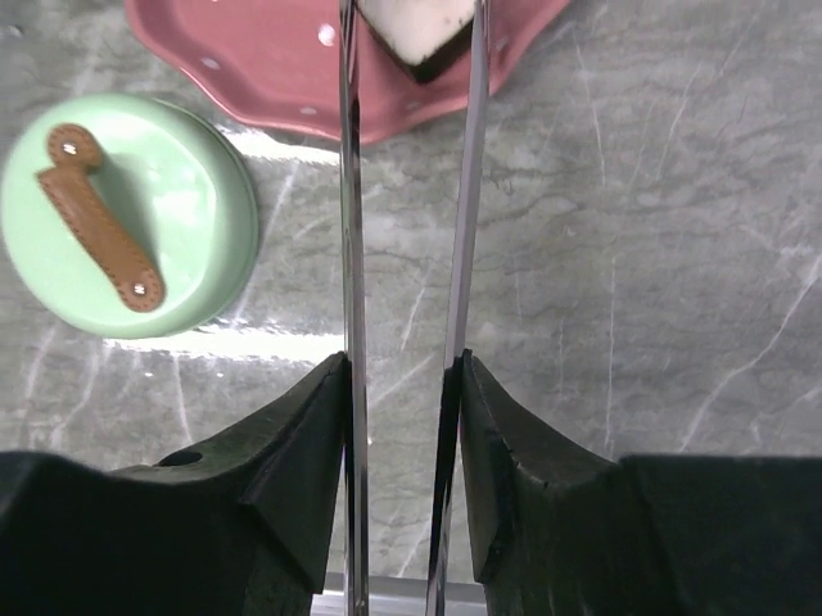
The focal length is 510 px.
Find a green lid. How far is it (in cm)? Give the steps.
Pixel: (129, 212)
Edges: (129, 95), (129, 338)
Size in pixels = 338 - 95 = 243 px
Real size ≈ 10.3 cm
Distance from the camera = focal length · real size / size in pixels = 510 · 10.3 / 243 = 21.6 cm
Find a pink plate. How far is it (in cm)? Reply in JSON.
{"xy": [257, 64], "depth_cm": 21.2}
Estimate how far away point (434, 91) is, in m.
0.201
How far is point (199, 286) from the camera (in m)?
0.215
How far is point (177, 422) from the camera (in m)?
0.249
